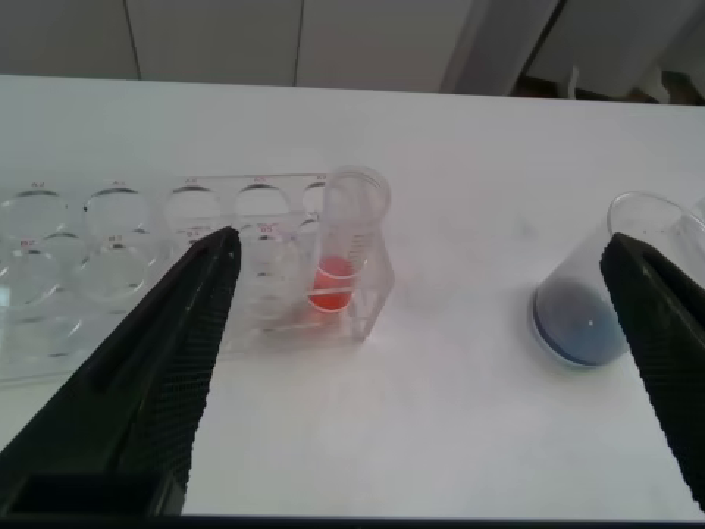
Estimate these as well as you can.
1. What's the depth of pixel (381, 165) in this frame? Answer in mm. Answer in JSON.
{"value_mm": 396}
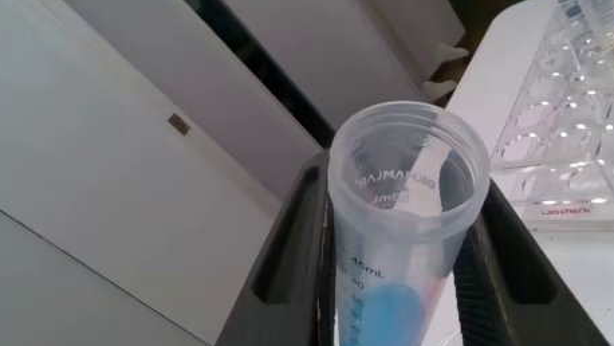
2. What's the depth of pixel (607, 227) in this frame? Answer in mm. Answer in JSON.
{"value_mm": 290}
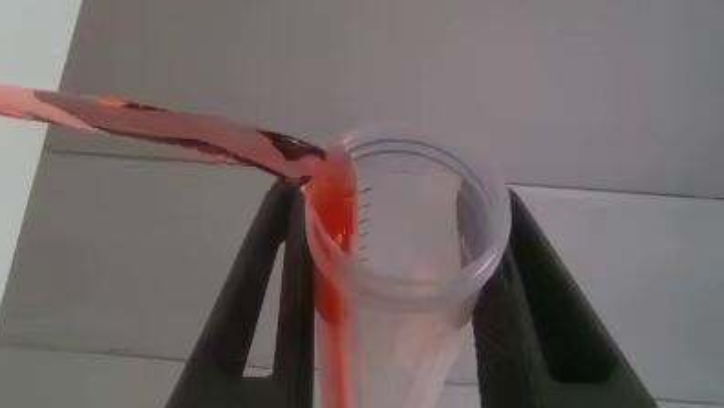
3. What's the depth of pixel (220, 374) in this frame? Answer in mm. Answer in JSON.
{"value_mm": 78}
